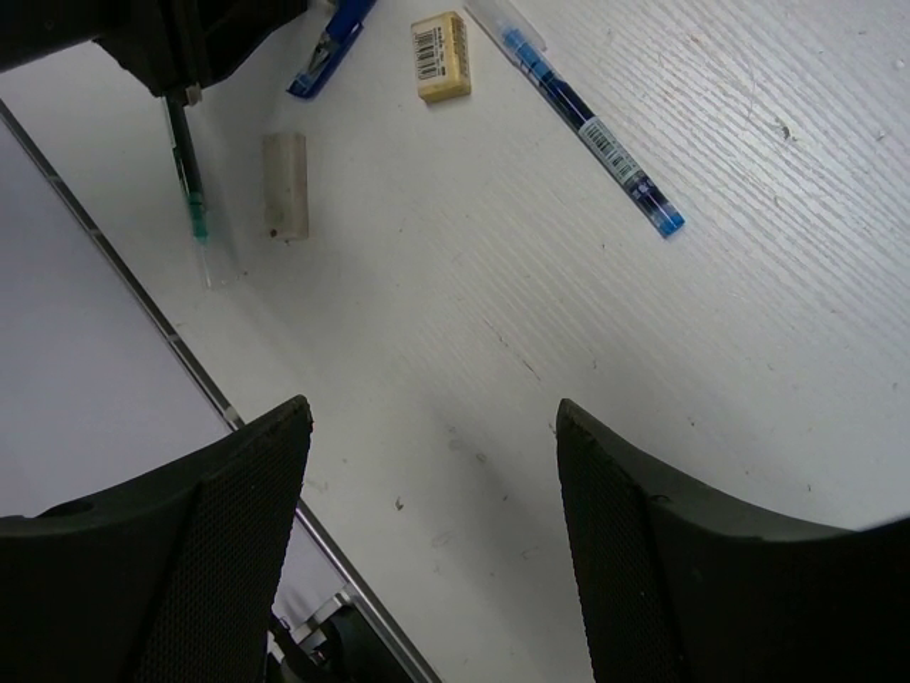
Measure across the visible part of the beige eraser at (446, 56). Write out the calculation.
True span ≈ 2.3 cm
Endpoints: (416, 60), (467, 54)
Apparent span = √((467 - 416)² + (60 - 54)²) = 51 px
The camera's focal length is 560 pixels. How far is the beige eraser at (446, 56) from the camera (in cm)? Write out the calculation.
Distance from the camera = focal length · true span / apparent span = 560 · 2.3 / 51 = 25.3 cm
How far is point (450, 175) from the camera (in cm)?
26.4
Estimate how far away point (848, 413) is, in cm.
21.0
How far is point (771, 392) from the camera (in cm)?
22.0
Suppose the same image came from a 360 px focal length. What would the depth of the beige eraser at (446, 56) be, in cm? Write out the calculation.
Distance from the camera = focal length · true span / apparent span = 360 · 2.3 / 51 = 16.2 cm
